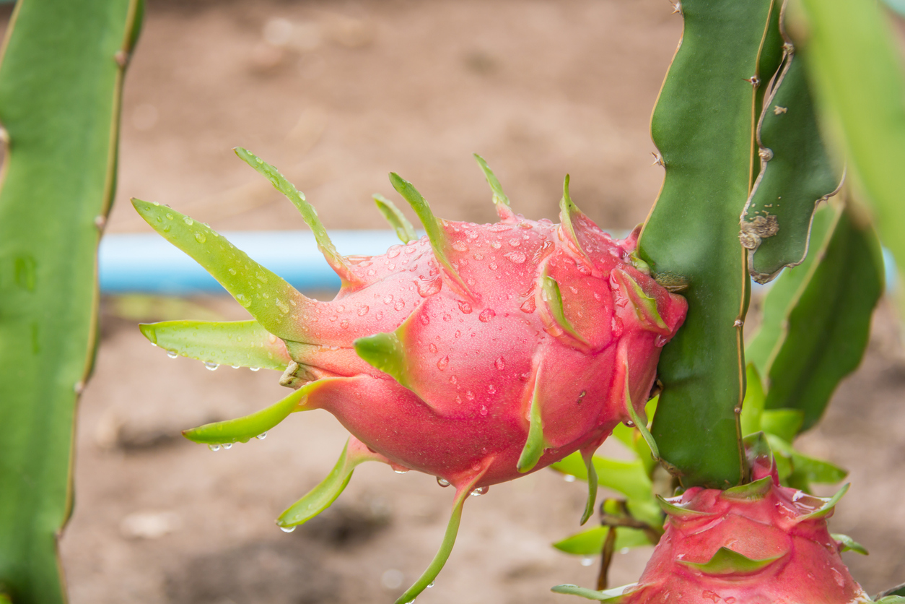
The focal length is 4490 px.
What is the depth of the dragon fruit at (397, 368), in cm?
139.0
